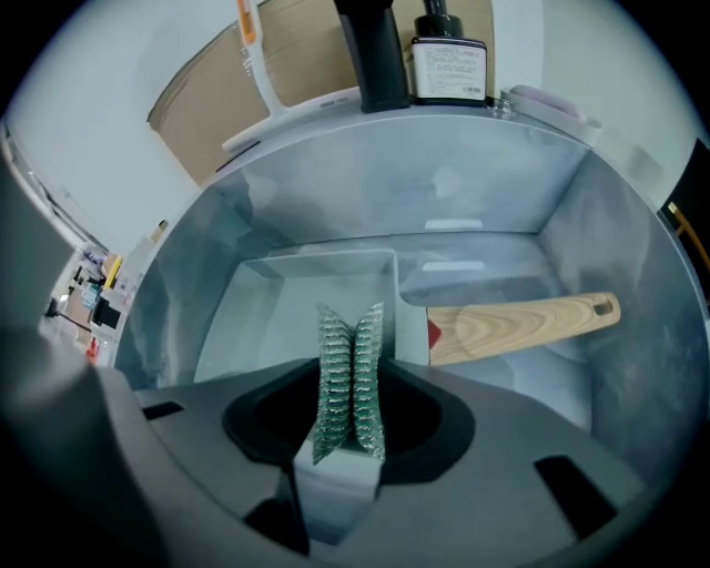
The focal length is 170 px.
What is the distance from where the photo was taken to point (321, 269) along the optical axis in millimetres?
191

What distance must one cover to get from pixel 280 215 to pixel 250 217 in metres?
0.048

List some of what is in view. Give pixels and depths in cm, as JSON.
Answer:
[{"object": "pan", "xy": [291, 298], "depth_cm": 19.4}, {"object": "sink", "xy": [488, 190], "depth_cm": 12.7}]

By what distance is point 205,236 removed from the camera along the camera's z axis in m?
0.150

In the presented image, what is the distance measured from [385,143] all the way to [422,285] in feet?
0.451

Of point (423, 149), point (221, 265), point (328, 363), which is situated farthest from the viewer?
point (221, 265)

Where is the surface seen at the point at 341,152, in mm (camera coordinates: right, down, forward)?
(-11, -108, 123)

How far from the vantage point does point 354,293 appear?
0.581 feet

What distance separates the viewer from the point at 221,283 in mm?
170

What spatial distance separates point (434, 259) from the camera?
17.8 centimetres

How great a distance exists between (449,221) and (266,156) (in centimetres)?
20.3

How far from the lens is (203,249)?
148 millimetres

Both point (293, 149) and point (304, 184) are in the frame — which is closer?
point (293, 149)

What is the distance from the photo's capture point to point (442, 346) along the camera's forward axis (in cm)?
10.1

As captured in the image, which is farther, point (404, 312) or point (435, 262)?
point (435, 262)

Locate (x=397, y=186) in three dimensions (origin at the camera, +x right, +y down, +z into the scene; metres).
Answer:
(0.042, -0.088, 0.147)

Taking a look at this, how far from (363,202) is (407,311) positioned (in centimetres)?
11.9

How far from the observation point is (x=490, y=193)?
130 millimetres
